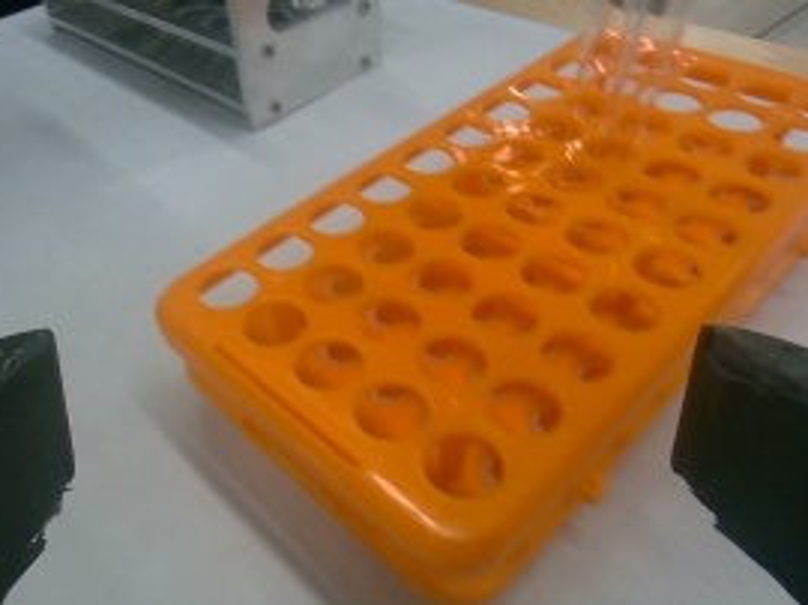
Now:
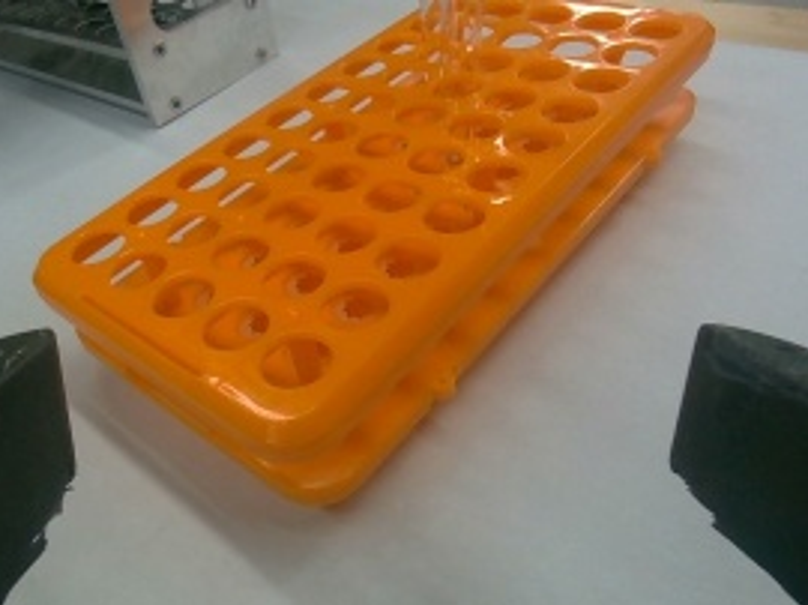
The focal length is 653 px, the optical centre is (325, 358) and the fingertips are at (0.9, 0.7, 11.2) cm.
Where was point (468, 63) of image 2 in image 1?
[621, 122]
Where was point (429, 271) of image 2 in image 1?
[603, 373]
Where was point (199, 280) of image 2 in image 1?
[345, 345]
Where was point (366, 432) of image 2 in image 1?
[525, 546]
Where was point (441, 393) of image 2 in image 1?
[585, 495]
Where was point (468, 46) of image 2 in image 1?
[617, 100]
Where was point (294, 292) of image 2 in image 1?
[454, 377]
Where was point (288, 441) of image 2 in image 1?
[456, 559]
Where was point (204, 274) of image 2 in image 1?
[351, 339]
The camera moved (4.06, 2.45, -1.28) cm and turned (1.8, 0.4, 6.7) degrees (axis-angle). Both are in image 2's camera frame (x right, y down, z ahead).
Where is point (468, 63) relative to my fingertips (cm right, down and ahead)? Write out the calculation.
Same point in image 1: (621, 122)
Lens distortion: small
With the camera's turn undone = (621, 122) rotated by (-1.8, -0.4, -6.7) degrees = (584, 114)
Shift in x = 584 - 468 = 116 px
Pixels from centre = 584 - 325 = 259 px
Depth = (focal length · move right - pixels from centre · move ahead) / shift = (653 · 4.06 - 259 · (-1.28)) / 116 = (2651.18 - (-331.52)) / 116 = 2982.7 / 116 = 25.7 cm
Right of the camera = (x - centre x) · depth / focal length = (468 - 325) · 25.7 / 653 = 5.6 cm
Down from the camera = (y - centre y) · depth / focal length = (63 - 358) · 25.7 / 653 = -11.6 cm
From the fingertips = (right, down, depth) - fingertips = (5.6, -11.6, 25.7) - (0.9, 0.7, 11.2) = (4.7, -12.3, 14.5) cm
Would the fingertips close on that exact spot? no
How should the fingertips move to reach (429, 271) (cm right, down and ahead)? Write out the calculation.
Same point in image 1: (603, 373)
Lens distortion: small
With the camera's turn undone = (603, 373) rotated by (-1.8, -0.4, -6.7) degrees = (599, 361)
Shift in x = 599 - 429 = 170 px
Pixels from centre = 599 - 325 = 274 px
Depth = (focal length · move right - pixels from centre · move ahead) / shift = (653 · 4.06 - 274 · (-1.28)) / 170 = (2651.18 - (-350.72)) / 170 = 3001.9 / 170 = 17.7 cm
Right of the camera = (x - centre x) · depth / focal length = (429 - 325) · 17.7 / 653 = 2.8 cm
Down from the camera = (y - centre y) · depth / focal length = (271 - 358) · 17.7 / 653 = -2.4 cm
From the fingertips = (right, down, depth) - fingertips = (2.8, -2.4, 17.7) - (0.9, 0.7, 11.2) = (1.9, -3.1, 6.5) cm
Would the fingertips close on that exact spot? no
